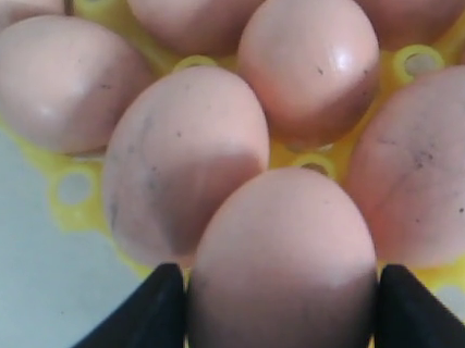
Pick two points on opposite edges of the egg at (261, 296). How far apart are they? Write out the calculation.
Real size ~ 3.8 cm
Edges: (188, 286), (372, 311)
Size in pixels = sqrt((372 - 188)**2 + (311 - 286)**2) = 186 px
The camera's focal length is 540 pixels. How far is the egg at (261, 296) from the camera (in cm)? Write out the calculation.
Distance from the camera = focal length * real size / size in pixels = 540 * 3.8 / 186 = 11.0 cm
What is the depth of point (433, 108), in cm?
13.5
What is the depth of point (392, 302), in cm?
10.3
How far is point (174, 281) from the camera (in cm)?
10.7
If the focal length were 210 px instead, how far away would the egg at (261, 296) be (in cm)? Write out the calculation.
Distance from the camera = focal length * real size / size in pixels = 210 * 3.8 / 186 = 4.3 cm
